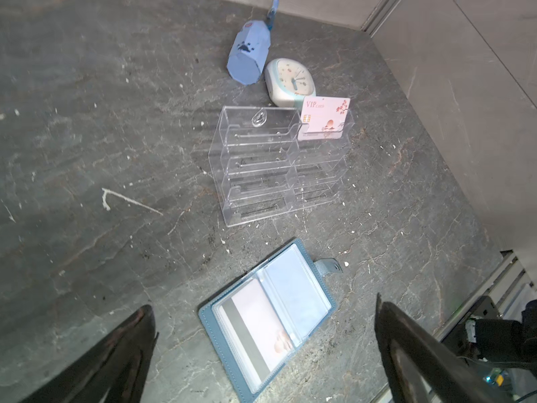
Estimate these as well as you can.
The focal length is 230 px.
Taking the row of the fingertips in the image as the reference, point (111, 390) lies below it.
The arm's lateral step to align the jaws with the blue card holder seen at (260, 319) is 0.6 centimeters left.
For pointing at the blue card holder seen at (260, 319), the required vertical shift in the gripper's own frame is down.
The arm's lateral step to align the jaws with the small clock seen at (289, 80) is 4.7 centimeters right.
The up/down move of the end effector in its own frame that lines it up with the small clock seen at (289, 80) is 7.1 centimeters up.
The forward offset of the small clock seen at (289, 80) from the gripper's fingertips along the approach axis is 40.5 centimeters.
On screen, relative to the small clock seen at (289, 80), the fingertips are lower.
